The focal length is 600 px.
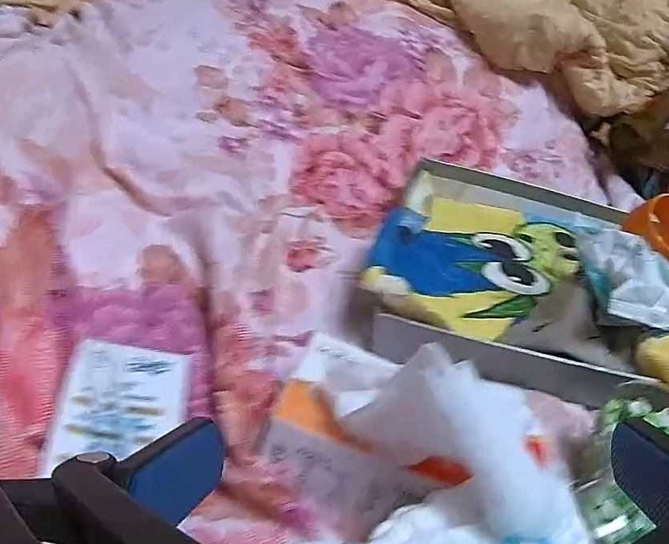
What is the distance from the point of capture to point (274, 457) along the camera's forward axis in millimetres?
234

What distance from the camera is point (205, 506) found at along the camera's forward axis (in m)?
0.227

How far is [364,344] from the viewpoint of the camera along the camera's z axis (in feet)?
1.192

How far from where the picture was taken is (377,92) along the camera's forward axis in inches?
23.72

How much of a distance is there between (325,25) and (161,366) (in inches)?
18.98

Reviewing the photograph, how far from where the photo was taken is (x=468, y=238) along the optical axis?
49.5 cm

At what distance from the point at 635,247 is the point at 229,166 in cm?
31.4

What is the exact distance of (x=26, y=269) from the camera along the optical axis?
26.3 centimetres

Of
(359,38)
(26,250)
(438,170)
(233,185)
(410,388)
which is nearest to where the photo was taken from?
(410,388)

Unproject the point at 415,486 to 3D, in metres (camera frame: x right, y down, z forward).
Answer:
(0.030, 0.084, 0.224)

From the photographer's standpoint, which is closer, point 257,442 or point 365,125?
point 257,442

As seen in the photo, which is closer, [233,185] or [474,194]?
[233,185]

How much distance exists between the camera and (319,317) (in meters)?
0.372

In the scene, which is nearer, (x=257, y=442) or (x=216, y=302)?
(x=257, y=442)

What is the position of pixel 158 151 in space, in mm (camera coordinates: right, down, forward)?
(-137, -91, 446)

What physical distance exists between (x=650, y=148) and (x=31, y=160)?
62.4cm

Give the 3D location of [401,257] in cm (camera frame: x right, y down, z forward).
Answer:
(4.7, -1.0, 42.2)

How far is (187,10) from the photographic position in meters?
0.565

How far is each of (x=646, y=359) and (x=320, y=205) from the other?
294 mm

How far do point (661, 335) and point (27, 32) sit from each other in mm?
553

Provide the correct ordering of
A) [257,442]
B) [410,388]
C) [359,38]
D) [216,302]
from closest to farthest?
[410,388]
[257,442]
[216,302]
[359,38]

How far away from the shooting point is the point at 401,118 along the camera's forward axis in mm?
598

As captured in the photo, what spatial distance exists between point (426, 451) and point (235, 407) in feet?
0.300
